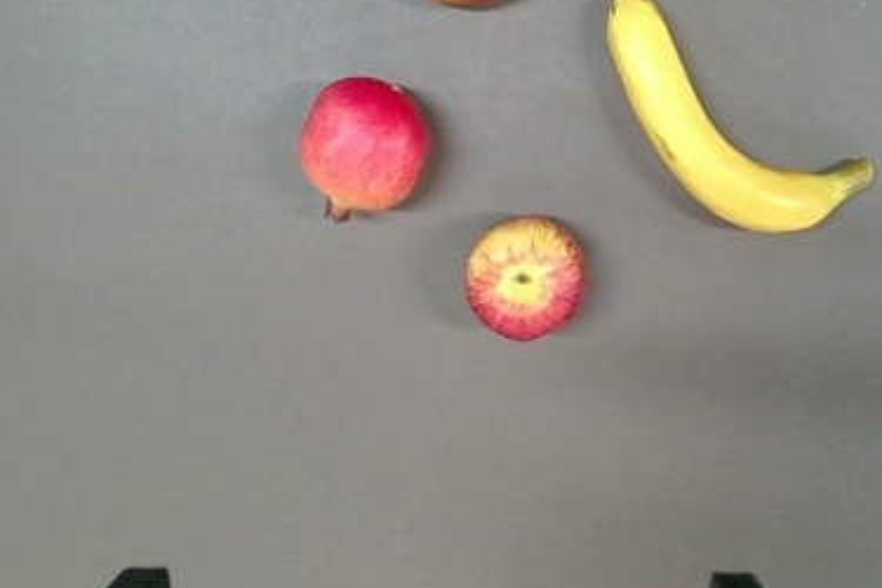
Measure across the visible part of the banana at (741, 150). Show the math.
True span ≈ 16.6 cm
Edges: (609, 50), (828, 216)
Span in pixels = √((828 - 609)² + (216 - 50)²) = 275 px
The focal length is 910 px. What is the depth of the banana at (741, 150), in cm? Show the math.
Depth = focal length × true span / span in pixels = 910 × 16.6 / 275 = 54.9 cm
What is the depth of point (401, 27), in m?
0.576
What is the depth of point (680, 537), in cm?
61.8
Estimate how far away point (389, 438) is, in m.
0.624
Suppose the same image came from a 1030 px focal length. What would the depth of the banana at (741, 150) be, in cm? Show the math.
Depth = focal length × true span / span in pixels = 1030 × 16.6 / 275 = 62.2 cm
